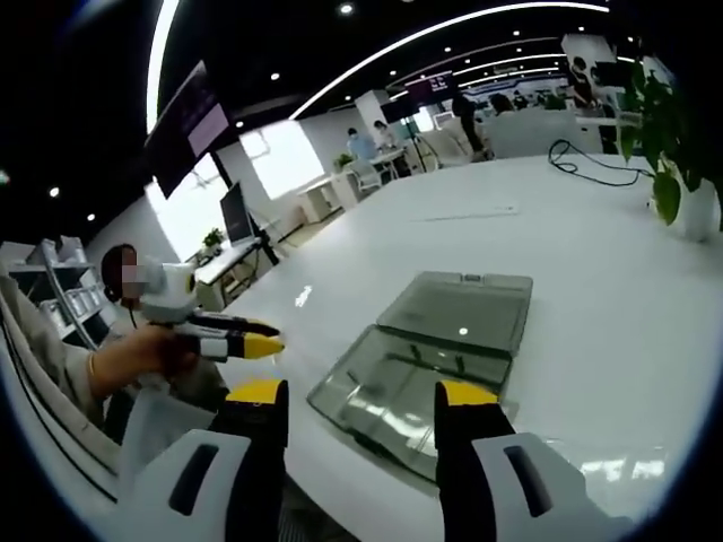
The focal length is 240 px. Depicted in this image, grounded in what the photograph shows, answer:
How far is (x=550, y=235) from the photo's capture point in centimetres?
31.0

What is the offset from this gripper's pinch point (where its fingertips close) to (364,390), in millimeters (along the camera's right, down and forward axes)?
(-2, 66, 123)

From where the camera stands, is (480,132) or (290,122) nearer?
(480,132)

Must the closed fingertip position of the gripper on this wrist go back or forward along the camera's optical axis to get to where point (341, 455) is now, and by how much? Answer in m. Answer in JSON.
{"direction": "forward", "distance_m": 0.061}

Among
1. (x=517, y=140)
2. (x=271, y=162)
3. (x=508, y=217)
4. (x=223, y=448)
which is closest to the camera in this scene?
(x=223, y=448)

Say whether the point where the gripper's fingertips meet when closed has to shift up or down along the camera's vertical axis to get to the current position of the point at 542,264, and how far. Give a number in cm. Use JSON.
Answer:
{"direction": "up", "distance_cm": 7.9}

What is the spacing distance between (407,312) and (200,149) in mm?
930

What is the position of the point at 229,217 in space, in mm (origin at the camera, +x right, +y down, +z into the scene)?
(-594, -265, 934)

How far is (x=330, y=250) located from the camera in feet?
2.306

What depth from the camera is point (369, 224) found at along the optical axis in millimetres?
752

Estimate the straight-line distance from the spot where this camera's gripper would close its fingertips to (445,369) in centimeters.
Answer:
13.3

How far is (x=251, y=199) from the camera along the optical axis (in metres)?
4.365

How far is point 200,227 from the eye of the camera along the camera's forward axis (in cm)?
371.1

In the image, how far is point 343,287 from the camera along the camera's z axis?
474mm

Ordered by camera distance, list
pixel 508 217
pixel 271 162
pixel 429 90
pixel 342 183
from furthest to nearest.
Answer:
pixel 271 162, pixel 342 183, pixel 429 90, pixel 508 217

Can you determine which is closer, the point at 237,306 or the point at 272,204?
the point at 237,306

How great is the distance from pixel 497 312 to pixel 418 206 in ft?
1.779

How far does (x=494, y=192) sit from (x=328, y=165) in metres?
5.464

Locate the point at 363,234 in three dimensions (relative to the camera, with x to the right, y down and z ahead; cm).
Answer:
(0.3, -12.3, 69.2)

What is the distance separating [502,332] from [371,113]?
6007 millimetres

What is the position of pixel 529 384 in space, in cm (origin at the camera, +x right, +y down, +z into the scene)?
(15.4, 10.0, 16.4)

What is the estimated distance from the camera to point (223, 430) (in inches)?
2.33

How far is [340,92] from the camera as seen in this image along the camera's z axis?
4350 millimetres

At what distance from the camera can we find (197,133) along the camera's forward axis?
2.047 ft

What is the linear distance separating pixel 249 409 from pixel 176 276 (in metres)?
0.221

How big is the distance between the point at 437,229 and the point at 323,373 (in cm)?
38.6

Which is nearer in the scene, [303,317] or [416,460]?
[416,460]
